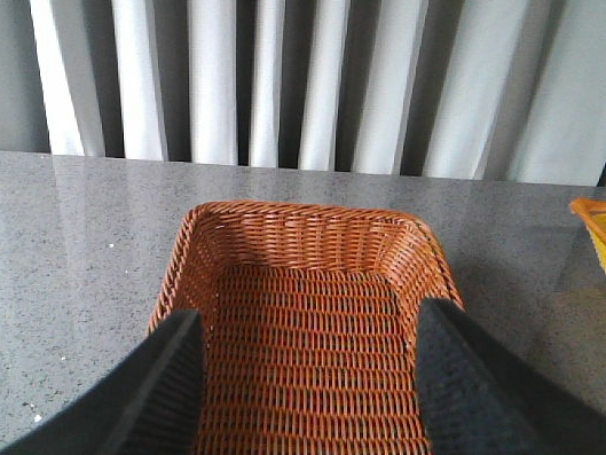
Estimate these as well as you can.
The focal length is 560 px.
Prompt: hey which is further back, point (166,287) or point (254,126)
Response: point (254,126)

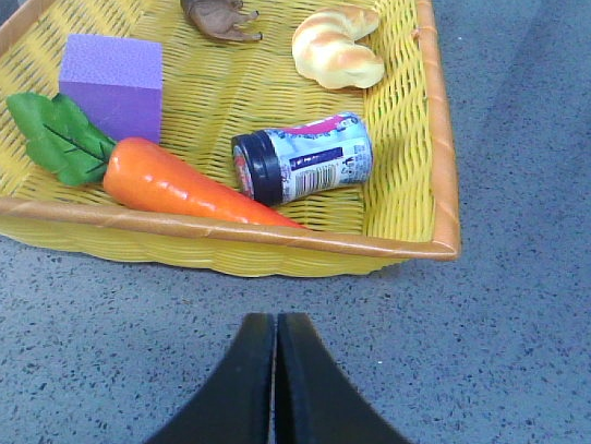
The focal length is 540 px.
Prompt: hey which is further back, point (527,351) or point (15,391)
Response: point (527,351)

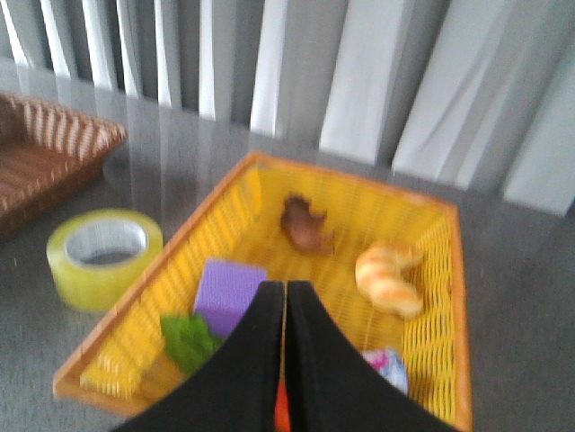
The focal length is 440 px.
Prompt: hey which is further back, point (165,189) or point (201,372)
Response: point (165,189)

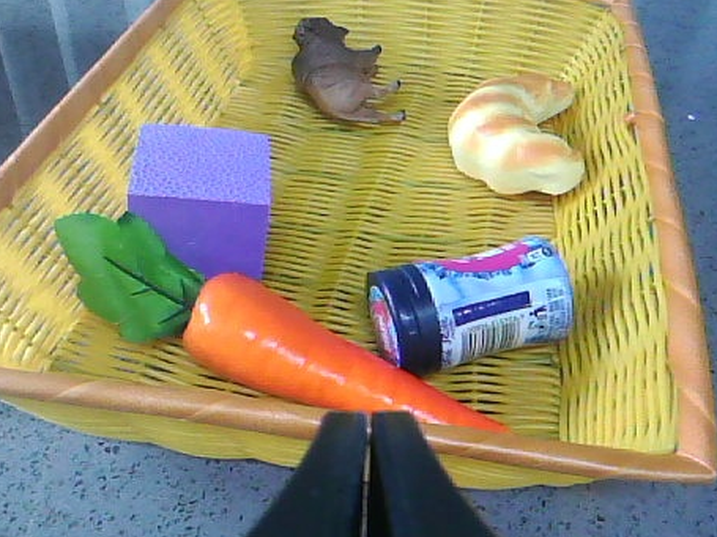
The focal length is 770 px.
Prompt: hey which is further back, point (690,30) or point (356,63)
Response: point (690,30)

